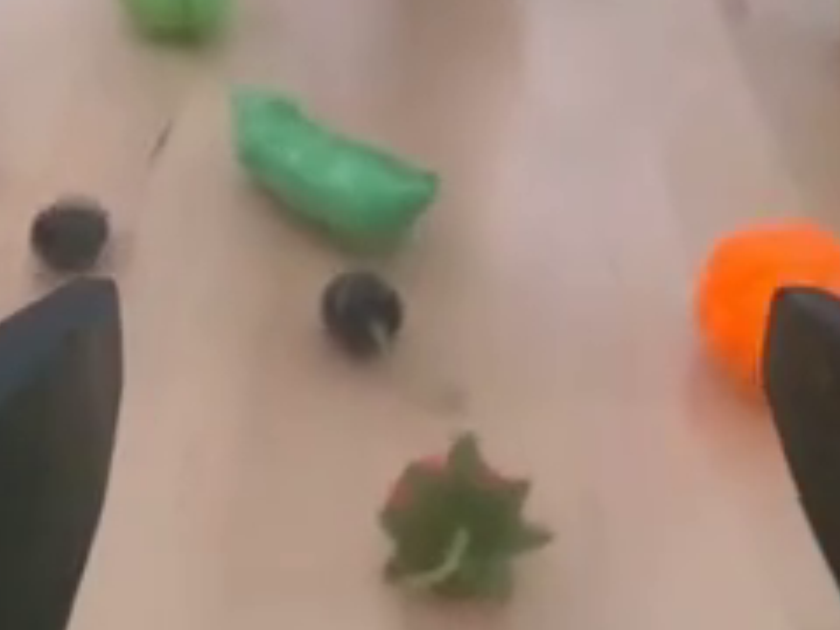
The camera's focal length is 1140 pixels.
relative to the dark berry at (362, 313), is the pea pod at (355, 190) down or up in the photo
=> up
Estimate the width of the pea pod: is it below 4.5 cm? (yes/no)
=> yes
